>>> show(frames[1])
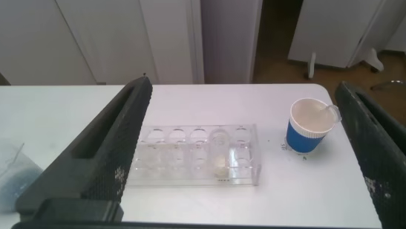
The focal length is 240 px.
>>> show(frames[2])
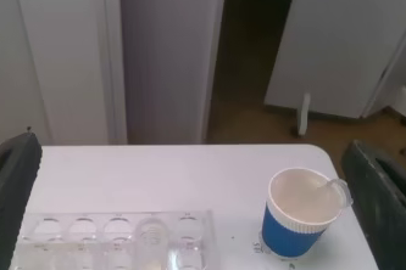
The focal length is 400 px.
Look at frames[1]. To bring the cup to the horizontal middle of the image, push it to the left.
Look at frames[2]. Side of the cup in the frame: right.
